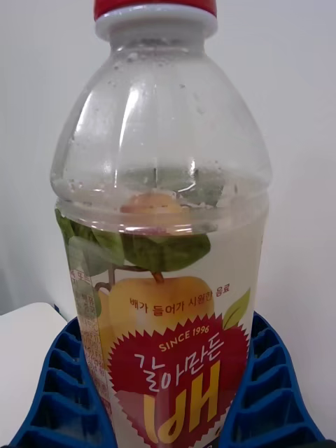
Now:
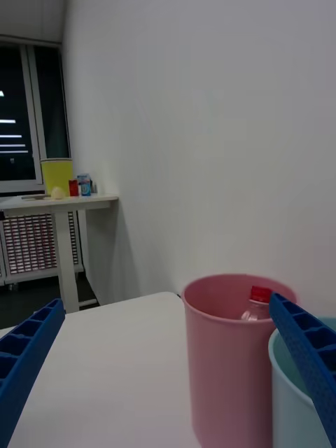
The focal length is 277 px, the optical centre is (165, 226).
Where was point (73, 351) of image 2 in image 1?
out of view
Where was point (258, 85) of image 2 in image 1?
out of view
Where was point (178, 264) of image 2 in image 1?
[52, 265]
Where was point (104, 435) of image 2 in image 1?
out of view
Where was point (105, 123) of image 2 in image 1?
out of view
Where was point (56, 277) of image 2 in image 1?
out of view
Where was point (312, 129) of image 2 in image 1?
[283, 78]
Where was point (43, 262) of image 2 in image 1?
out of view
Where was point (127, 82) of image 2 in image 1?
out of view
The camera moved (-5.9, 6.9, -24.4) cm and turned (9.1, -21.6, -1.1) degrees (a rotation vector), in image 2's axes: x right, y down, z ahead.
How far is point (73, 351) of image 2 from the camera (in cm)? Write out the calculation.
Same point in image 1: out of view, so can't triangulate
Depth ~ 65.8 cm
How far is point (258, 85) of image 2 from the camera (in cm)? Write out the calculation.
Same point in image 1: out of view, so can't triangulate
Depth ~ 51.6 cm
